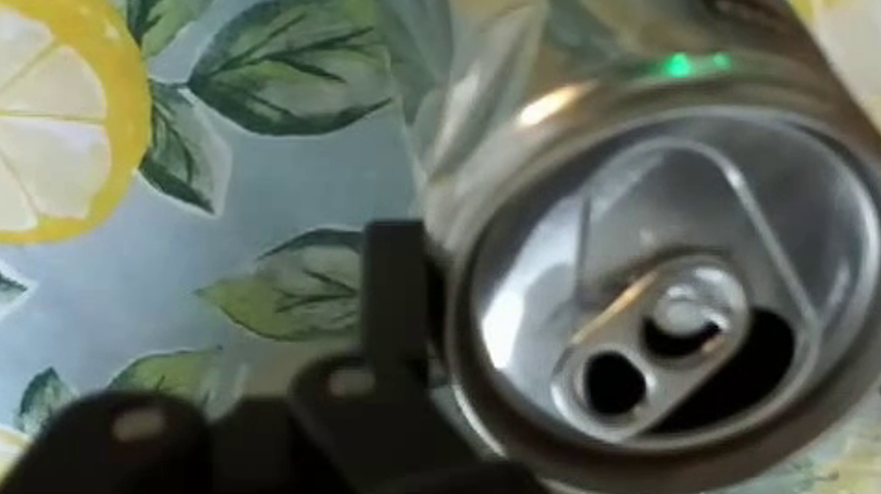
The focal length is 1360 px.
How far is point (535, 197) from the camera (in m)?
0.145
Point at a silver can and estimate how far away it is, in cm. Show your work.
Location: (665, 202)
Edge pixels: (418, 179), (854, 102)
Span in pixels = sqrt((854 - 418)^2 + (179 - 102)^2) = 443 px
Real span: about 5.0 cm
Depth = focal length * real span / span in pixels = 1360 * 5.0 / 443 = 15.3 cm
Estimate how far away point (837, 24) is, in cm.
30.6
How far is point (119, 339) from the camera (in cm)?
32.9
